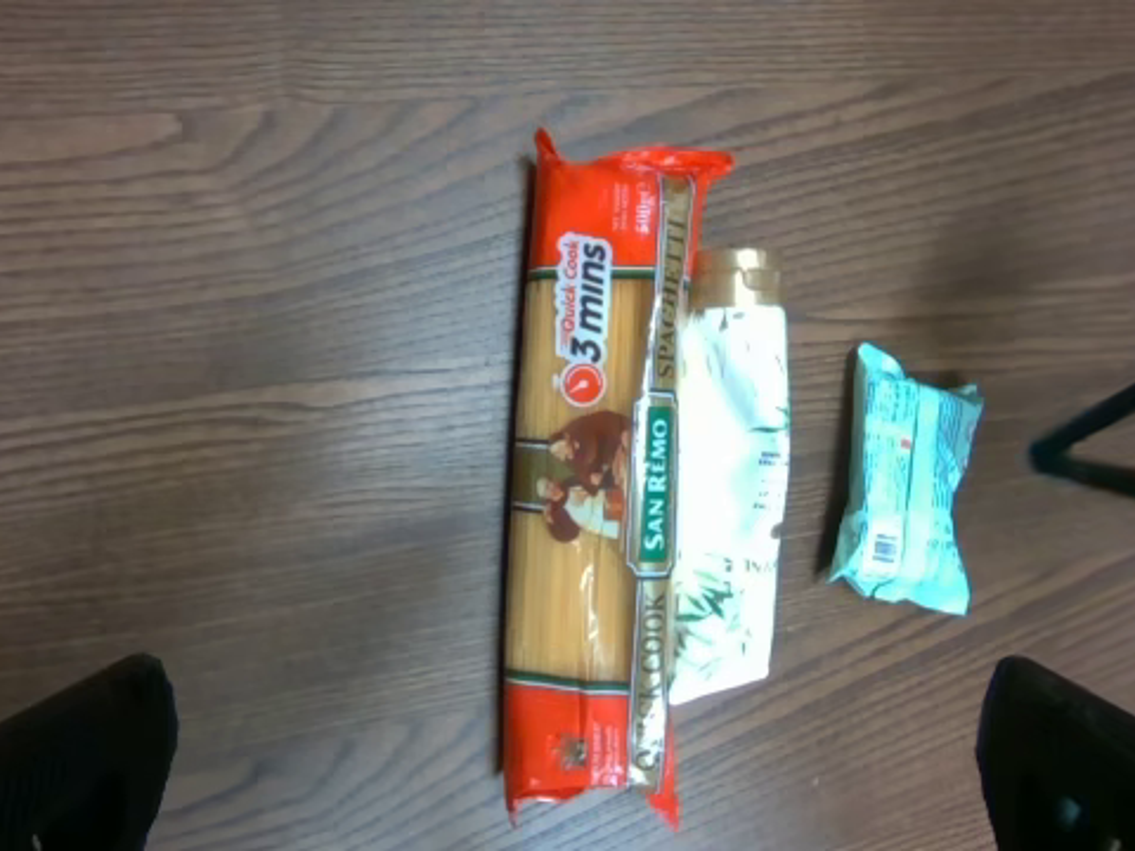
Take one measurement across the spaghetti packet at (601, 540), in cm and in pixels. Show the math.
Real size ≈ 28.5 cm
Opposite edges: (581, 793), (633, 152)
Size in the image = √((633 - 581)² + (793 - 152)²) = 643 px
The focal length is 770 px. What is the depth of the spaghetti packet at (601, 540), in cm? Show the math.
Distance from the camera = focal length × real size / size in the image = 770 × 28.5 / 643 = 34.1 cm
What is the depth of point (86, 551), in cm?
32.2
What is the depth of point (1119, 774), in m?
0.07
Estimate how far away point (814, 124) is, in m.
0.40
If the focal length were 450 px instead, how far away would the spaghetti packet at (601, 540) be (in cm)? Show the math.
Distance from the camera = focal length × real size / size in the image = 450 × 28.5 / 643 = 19.9 cm
